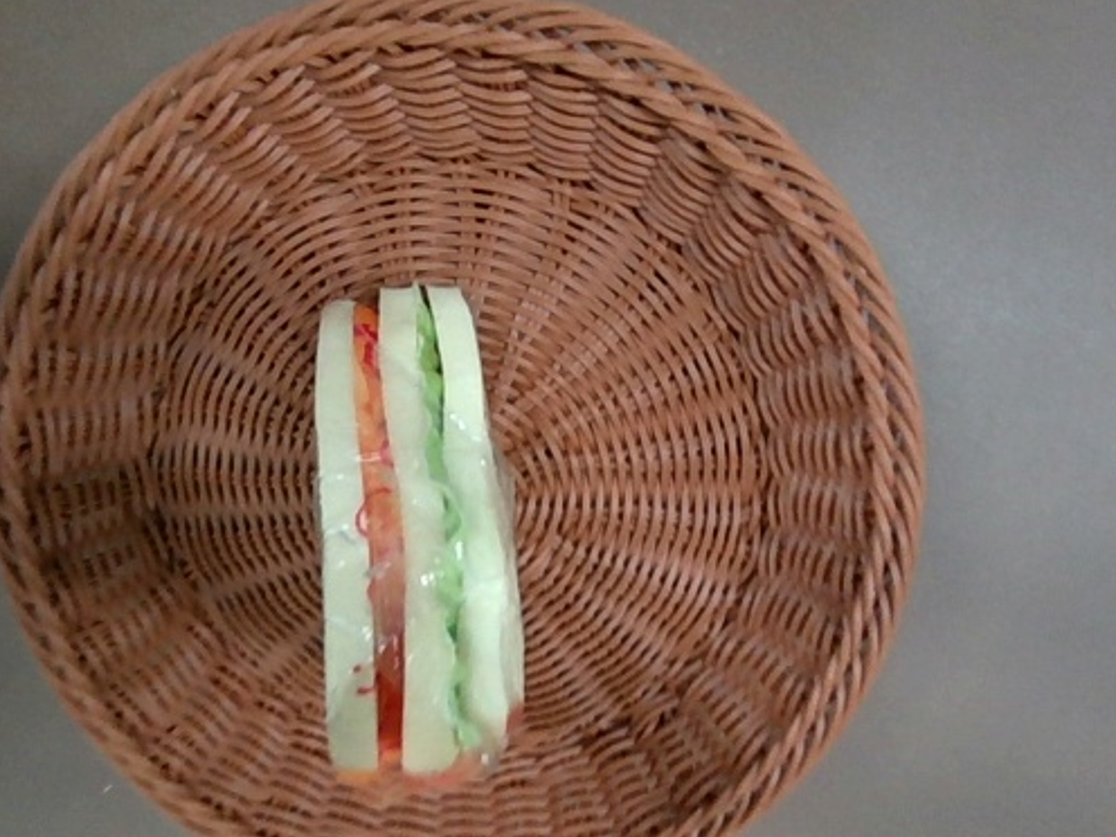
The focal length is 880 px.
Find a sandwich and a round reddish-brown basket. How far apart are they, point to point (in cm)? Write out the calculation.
Sandwich: at (417, 561), depth: about 22.7 cm
Round reddish-brown basket: at (741, 309), depth: about 28.3 cm
Offset in the image plane: about 12.6 cm
Depth offset = 28.3 - 22.7 = 5.6 cm
Total distance = sqrt(offset in the image plane^2 + depth offset^2) = sqrt(12.6^2 + 5.6^2) = 13.8 cm
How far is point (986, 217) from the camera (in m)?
0.292
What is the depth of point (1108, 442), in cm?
31.0
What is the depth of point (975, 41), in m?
0.279
